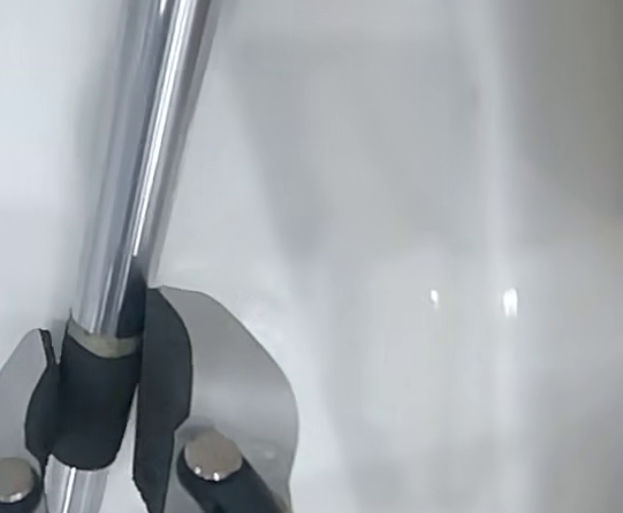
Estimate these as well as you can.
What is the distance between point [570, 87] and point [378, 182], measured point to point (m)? 0.038 meters
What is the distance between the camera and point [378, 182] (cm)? 12.4 centimeters
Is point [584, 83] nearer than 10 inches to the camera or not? yes
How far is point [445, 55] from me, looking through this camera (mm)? 116 millimeters
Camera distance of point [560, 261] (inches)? 5.4 inches
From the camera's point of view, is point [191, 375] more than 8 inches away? no
